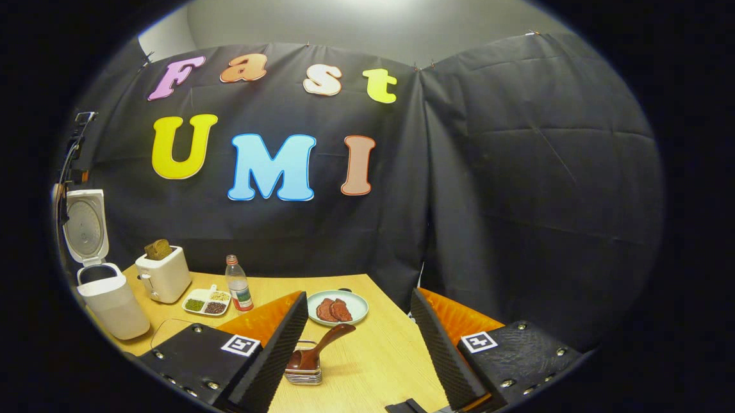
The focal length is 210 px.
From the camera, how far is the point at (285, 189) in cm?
By my estimate, the point at (285, 189) is 81.4 centimetres from the camera.

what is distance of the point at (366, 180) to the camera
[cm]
Along the camera's viewing axis, the point at (366, 180) is 96.5 centimetres out.

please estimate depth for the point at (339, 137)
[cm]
The image puts the point at (339, 137) at a depth of 89.4 centimetres.

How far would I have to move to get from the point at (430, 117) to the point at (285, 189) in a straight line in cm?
The actual distance between the point at (430, 117) and the point at (285, 189) is close to 81.5 centimetres.

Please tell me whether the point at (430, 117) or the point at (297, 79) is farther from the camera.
Comparing how far the point at (430, 117) and the point at (297, 79) are from the camera, the farther is the point at (430, 117).

